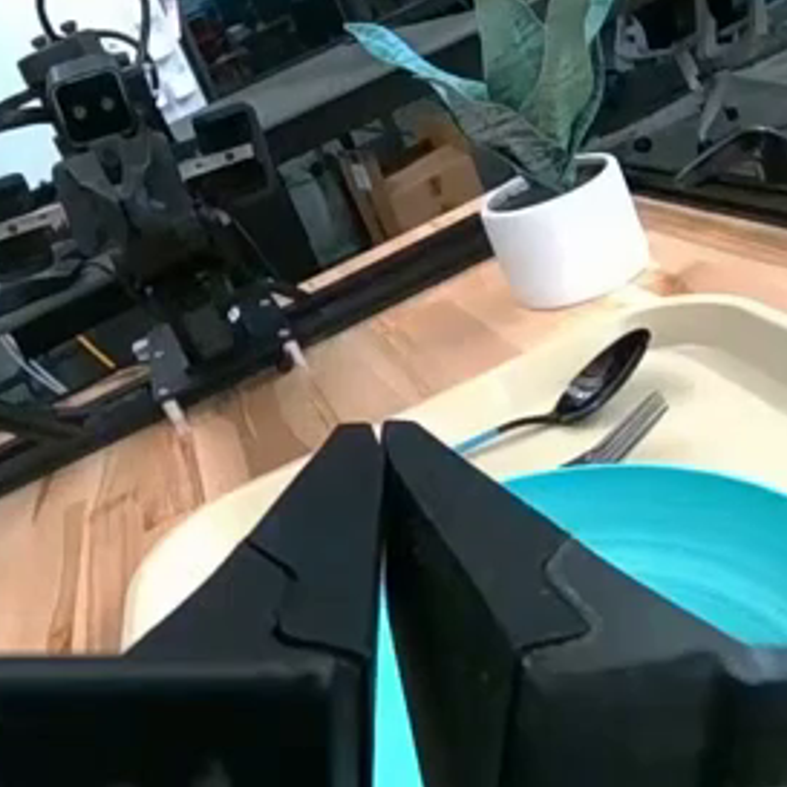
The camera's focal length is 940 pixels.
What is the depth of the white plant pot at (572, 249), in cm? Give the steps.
True span ~ 9.3 cm
Opposite edges: (498, 258), (635, 212)
Span in the image = sqrt((635 - 498)**2 + (258 - 212)**2) = 145 px
Depth = focal length * true span / span in the image = 940 * 9.3 / 145 = 60.3 cm
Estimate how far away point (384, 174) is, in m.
3.292
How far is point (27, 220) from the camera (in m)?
0.576
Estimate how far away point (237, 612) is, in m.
0.062
